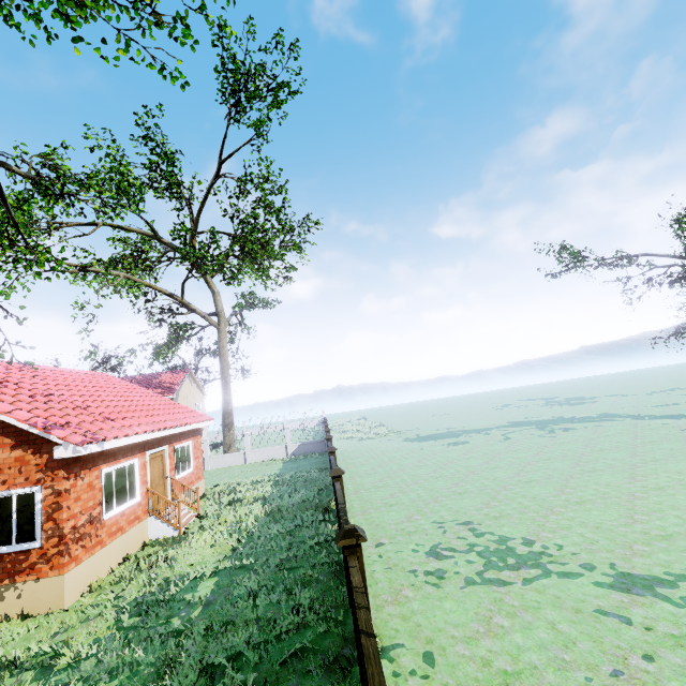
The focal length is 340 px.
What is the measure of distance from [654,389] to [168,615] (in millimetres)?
50696

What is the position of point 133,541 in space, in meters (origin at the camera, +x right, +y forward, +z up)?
(-6.78, 11.10, -6.44)

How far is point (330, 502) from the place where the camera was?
500 inches

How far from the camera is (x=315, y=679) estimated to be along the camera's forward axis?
198 inches

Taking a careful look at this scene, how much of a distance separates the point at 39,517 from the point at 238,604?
5445 mm

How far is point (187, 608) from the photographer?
7.42m

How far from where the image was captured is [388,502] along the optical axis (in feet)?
41.1

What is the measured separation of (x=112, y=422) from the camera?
10742mm

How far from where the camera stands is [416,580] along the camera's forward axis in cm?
725

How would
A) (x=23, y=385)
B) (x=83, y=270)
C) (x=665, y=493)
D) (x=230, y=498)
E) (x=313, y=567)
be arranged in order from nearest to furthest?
(x=313, y=567)
(x=665, y=493)
(x=23, y=385)
(x=230, y=498)
(x=83, y=270)

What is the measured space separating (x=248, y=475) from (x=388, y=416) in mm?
36399

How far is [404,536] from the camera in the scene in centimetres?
946

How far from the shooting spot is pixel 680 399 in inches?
1147

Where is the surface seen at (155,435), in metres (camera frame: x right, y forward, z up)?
(-6.64, 12.18, -3.29)

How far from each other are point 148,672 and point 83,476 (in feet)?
18.6

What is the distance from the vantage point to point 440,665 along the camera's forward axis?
197 inches

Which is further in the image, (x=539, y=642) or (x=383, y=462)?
(x=383, y=462)

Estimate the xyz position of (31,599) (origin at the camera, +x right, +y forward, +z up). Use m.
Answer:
(-7.31, 8.05, -6.02)

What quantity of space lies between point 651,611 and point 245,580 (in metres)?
7.77

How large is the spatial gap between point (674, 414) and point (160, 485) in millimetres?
30468

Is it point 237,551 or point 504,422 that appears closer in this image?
point 237,551

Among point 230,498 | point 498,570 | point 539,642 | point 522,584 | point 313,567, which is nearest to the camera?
point 539,642

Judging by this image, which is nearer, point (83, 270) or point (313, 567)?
point (313, 567)
